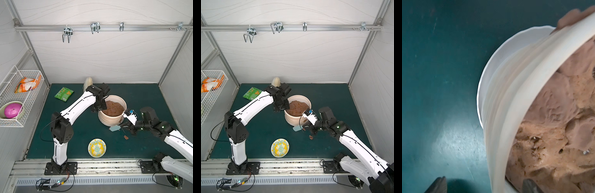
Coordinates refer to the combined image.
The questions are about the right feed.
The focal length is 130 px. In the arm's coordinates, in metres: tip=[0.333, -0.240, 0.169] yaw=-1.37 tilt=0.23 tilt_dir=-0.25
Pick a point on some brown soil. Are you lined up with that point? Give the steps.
Brown soil: pixel (582, 121)
Spot straight below the gripper: (476, 119)
Error right in the image ≈ 0.103 m
Error up in the image ≈ 0.031 m
Image right, in the arm's axes = (cos(yaw), sin(yaw)) = (cos(-1.37), sin(-1.37)) = (0.199, -0.980)
Image up, in the arm's axes = (-sin(yaw), cos(yaw)) = (0.980, 0.199)
Move = error right × image right + error up × image up = 0.103 × (0.199, -0.980) + 0.031 × (0.980, 0.199) = (0.051, -0.095) m
New position = tip + move = (0.333, -0.240) + (0.051, -0.095) = (0.384, -0.335) m
Distance to move = √(0.051² + (-0.095)²) = 0.108 m
Lined up (within 0.02 m)? 0.108 ≥ 0.02, so no
